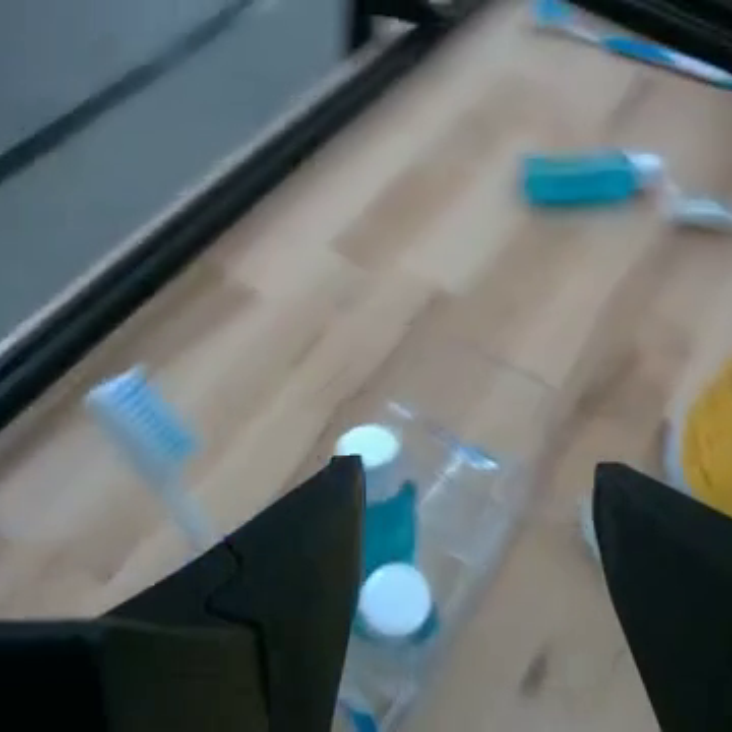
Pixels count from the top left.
In the gripper's own frame, where vertically is the white cap at <395, 606> compared with the gripper's line of pointing, in centimetres?

Looking through the wrist camera, the vertical separation between the gripper's forward line and the white cap at <395, 606> is 9.0 centimeters down.

lateral delta fingertips to the white cap at <395, 606>
Report lengths in centimetres.

The horizontal offset in the image from the tool tip to the white cap at <395, 606> is 1.9 centimeters to the left.

What is the forward (approach-axis) distance from the jaw tips to the white cap at <395, 606>, in centimetres?

The approach depth from the fingertips to the white cap at <395, 606> is about 7.9 centimeters.

